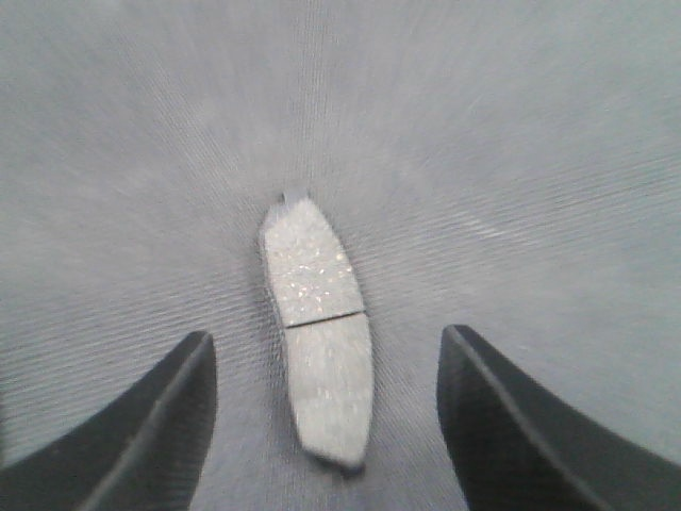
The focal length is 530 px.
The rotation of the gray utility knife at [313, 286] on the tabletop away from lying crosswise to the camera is 78°.
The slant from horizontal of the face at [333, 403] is 4°.
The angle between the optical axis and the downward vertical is 11°.
